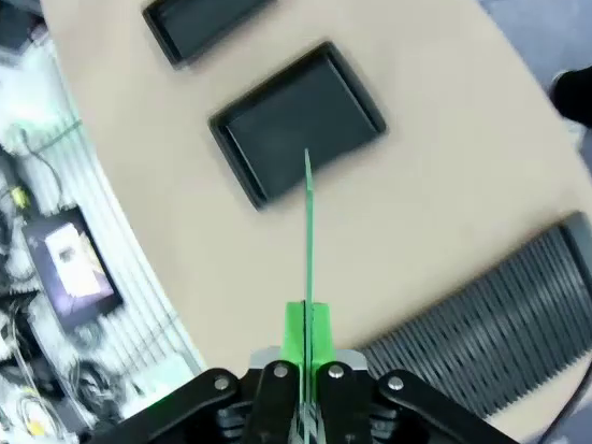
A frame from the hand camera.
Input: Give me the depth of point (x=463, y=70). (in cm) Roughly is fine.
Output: 43 centimeters
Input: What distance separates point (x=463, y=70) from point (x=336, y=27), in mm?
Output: 175 millimeters
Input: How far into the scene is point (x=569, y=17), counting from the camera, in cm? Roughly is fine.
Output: 109 centimeters
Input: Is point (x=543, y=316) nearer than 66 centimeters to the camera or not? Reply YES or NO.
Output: YES
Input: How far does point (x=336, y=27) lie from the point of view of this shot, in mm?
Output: 465 millimeters
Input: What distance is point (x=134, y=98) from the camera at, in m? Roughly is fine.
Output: 0.54 meters
